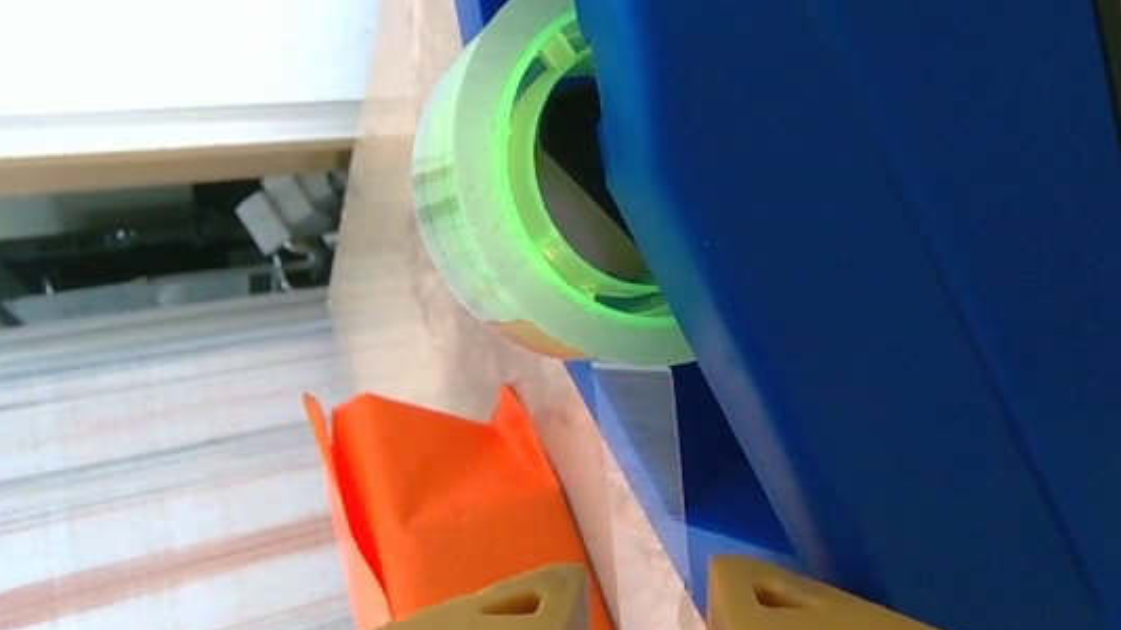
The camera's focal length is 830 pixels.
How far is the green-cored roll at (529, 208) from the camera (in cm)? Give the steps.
Actual size ≈ 3.4 cm
Opposite edges: (474, 39), (578, 358)
Apparent size = √((578 - 474)² + (358 - 39)²) = 336 px
Distance = focal length · actual size / apparent size = 830 · 3.4 / 336 = 8.4 cm
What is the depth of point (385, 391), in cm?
65.8
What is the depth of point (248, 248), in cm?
357.0
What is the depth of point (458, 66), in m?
0.087
